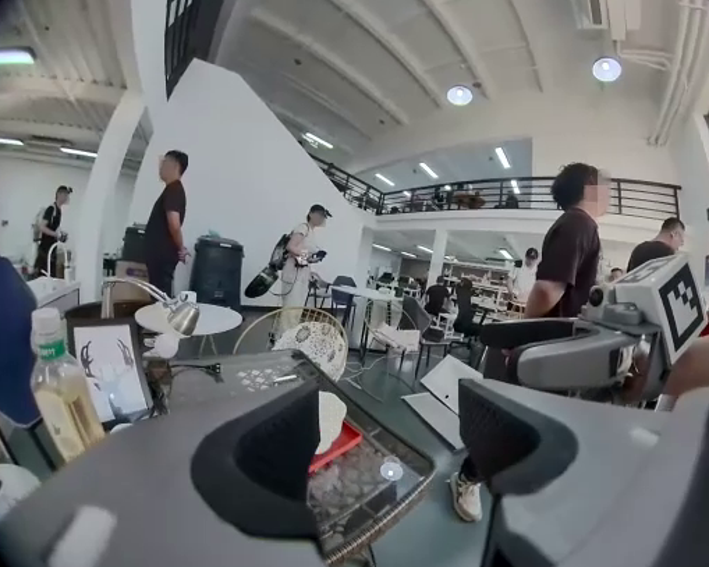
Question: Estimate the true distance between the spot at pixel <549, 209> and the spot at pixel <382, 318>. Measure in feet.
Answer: 12.4 feet

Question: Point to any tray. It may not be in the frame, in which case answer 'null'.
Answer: <341, 443>

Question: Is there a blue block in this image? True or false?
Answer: False

